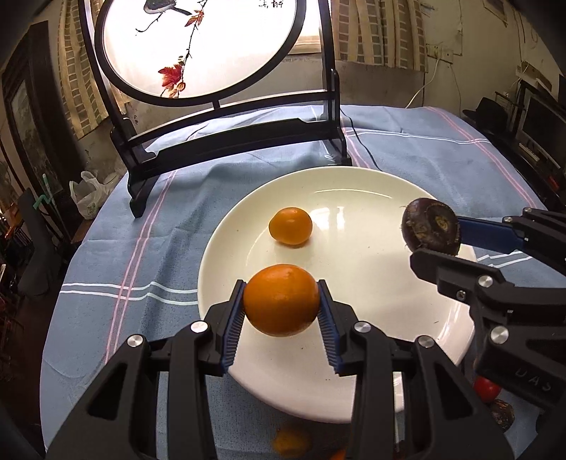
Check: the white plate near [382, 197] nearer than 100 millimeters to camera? no
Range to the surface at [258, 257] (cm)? 21 centimeters
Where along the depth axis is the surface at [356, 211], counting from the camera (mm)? 233 millimeters
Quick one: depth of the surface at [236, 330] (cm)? 9 centimeters
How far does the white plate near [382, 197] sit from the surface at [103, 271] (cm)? 38 centimeters
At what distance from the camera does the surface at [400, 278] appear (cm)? 18 centimeters
